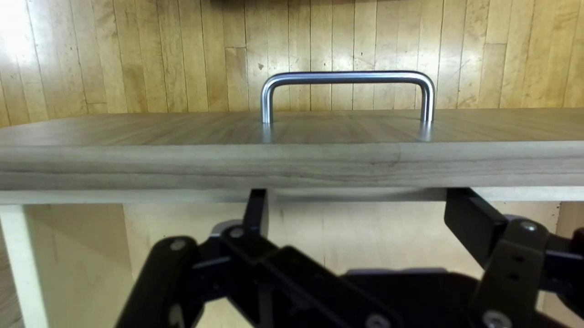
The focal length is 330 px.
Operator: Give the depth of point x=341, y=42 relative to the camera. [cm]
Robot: Estimated at 91 centimeters.
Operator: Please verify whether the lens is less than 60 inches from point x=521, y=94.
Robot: Yes
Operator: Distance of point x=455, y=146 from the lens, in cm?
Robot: Point x=455, y=146 sits about 14 centimeters away.
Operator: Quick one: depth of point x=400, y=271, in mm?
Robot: Roughly 99 millimeters.
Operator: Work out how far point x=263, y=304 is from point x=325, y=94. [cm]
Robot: About 88 centimeters, straight-line.
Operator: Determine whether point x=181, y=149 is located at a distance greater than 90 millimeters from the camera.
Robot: Yes
